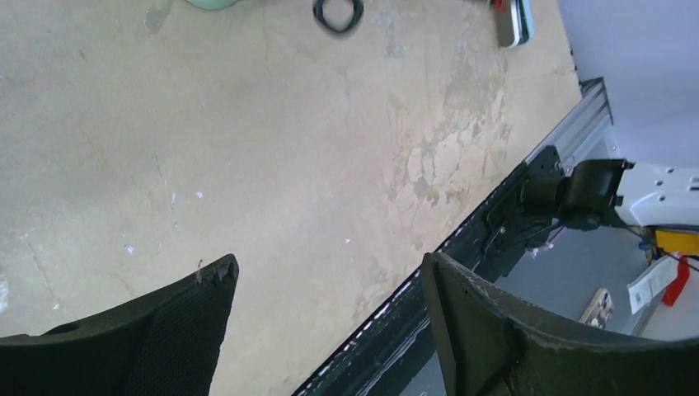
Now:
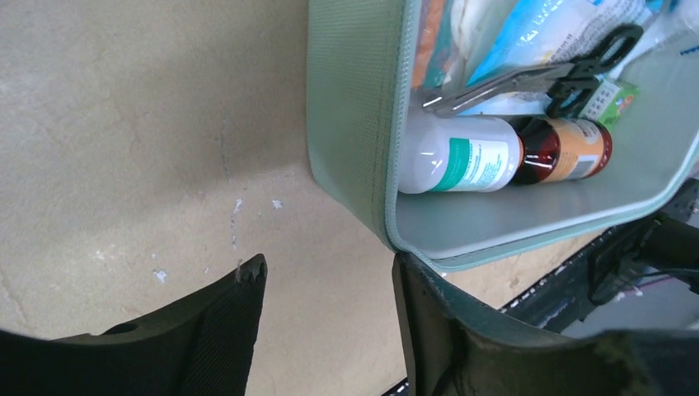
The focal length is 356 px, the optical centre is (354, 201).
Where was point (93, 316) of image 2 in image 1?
[89, 281]
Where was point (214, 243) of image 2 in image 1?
[162, 225]
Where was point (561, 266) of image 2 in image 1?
[459, 229]
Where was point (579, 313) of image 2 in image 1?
[499, 269]
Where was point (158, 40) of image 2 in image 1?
[111, 108]
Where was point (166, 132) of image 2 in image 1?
[122, 156]
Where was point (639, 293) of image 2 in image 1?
[550, 246]
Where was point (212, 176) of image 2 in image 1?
[153, 180]
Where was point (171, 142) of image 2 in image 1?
[125, 162]
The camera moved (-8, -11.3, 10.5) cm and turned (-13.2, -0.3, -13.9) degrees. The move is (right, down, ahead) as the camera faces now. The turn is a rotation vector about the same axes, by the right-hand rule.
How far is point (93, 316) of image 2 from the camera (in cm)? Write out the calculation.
Match in image 1: (89, 281)
Lens distortion: small
Corrected for the turn = (89, 281) rotated by (13.2, 0.3, 13.9) degrees = (91, 134)
Shift in y = 134 - 316 = -182 px
Pixels from centre = 134 - 201 = -67 px
Depth = (focal length * move down - pixels from centre * move ahead) / shift = (356 * (-11.3) - (-67) * 10.5) / (-182) = (-4022.8 - (-703.5)) / (-182) = -3319.3 / (-182) = 18.2 cm
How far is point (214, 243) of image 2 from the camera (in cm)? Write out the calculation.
Match in image 1: (162, 225)
Lens distortion: small
Corrected for the turn = (162, 225) rotated by (13.2, 0.3, 13.9) degrees = (169, 95)
Shift in y = 95 - 243 = -148 px
Pixels from centre = 95 - 201 = -106 px
Depth = (focal length * move down - pixels from centre * move ahead) / shift = (356 * (-11.3) - (-106) * 10.5) / (-148) = (-4022.8 - (-1113)) / (-148) = -2909.8 / (-148) = 19.7 cm
